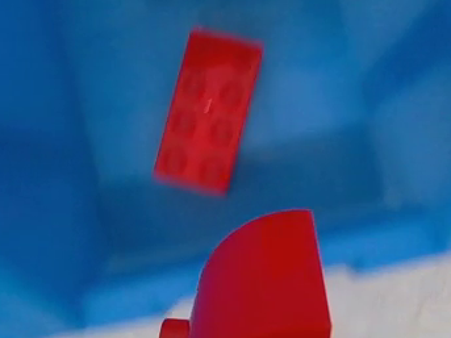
Prompt: If the flat red brick at (209, 109) were put where the curved red brick at (258, 291) is and the curved red brick at (258, 291) where the flat red brick at (209, 109) is, would the curved red brick at (258, 291) be moving away from the camera?
a) yes b) no
Response: a

Prompt: Using a depth slice that isolates whichever of the flat red brick at (209, 109) and the curved red brick at (258, 291) is nearer, would the slice contain the curved red brick at (258, 291)?
a) no b) yes
Response: b

